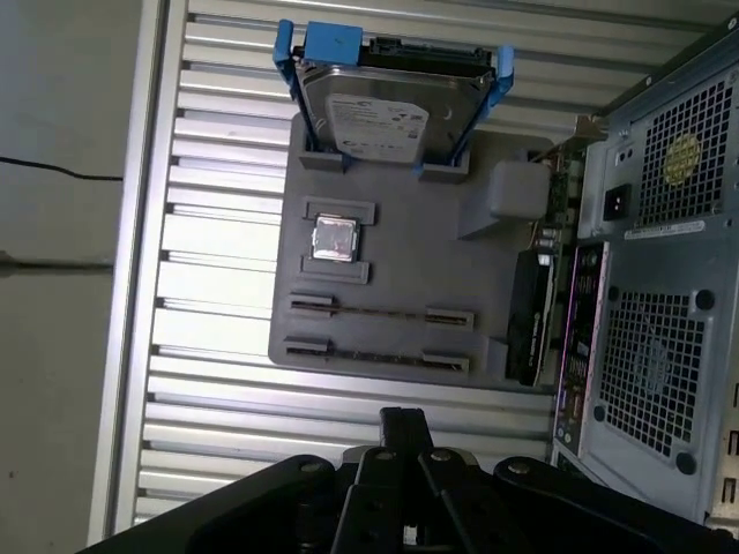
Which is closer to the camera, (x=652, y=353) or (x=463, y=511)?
(x=463, y=511)

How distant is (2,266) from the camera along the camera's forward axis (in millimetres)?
1160

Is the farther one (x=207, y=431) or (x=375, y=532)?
(x=207, y=431)

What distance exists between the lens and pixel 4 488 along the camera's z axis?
1200 mm

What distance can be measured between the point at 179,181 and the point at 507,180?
27.0cm

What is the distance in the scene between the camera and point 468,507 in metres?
0.087

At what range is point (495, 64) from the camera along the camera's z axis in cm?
21.8

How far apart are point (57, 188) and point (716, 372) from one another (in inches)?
54.23

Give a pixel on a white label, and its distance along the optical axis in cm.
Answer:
(388, 114), 26.8 cm

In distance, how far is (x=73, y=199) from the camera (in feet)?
3.796

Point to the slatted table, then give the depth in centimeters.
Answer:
(207, 231), 37.5 centimeters

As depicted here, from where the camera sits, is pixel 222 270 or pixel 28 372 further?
pixel 28 372

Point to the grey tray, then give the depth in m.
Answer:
[405, 253], 0.369 m

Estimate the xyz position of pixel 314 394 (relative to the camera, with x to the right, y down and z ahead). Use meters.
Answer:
(-0.046, 0.093, 0.377)

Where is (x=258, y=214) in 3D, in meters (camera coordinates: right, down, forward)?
(-0.092, -0.056, 0.375)

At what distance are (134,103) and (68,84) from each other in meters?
1.037

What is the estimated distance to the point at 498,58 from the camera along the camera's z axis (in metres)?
0.217

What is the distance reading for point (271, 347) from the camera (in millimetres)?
369

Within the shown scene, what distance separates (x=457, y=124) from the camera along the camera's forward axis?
0.897 feet

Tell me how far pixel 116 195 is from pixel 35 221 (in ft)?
0.706
